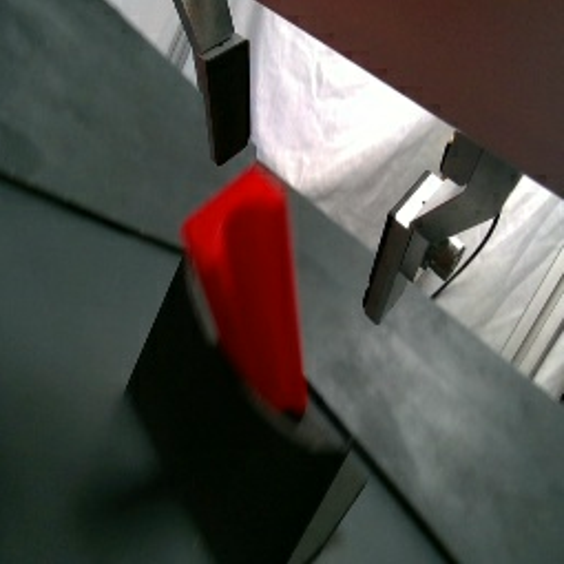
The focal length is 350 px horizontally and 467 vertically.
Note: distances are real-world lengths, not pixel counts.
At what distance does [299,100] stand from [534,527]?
63.9cm

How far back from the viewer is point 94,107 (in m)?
0.374

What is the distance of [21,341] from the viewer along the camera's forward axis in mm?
180

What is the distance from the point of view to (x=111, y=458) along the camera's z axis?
0.163m

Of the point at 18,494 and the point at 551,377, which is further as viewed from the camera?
the point at 551,377

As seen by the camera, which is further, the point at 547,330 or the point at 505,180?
the point at 547,330

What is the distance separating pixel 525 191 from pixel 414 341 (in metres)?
0.269

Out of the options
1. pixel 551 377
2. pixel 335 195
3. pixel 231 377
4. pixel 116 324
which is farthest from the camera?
pixel 335 195

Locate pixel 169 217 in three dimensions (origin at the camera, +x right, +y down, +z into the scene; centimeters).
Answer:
(-14.8, -6.3, 45.1)

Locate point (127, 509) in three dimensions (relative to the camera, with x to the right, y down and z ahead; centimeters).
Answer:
(-6.8, 7.5, 14.9)

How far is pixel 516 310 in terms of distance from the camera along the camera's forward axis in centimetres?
50.6

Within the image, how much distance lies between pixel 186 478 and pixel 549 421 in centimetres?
39.1

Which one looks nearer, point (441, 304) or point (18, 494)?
point (18, 494)

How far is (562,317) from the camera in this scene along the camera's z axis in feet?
1.496

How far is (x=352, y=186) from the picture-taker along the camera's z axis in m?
0.629

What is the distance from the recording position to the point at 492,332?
1.689ft

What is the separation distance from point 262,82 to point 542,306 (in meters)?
0.614

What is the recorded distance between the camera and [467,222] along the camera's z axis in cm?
9.4

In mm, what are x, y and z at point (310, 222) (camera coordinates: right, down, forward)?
(45, -70, 548)

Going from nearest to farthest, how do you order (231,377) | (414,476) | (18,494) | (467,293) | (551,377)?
(18,494), (231,377), (414,476), (551,377), (467,293)

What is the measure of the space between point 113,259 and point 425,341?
35.9 centimetres

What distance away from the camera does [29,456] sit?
13.8cm

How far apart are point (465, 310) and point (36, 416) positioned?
545 mm
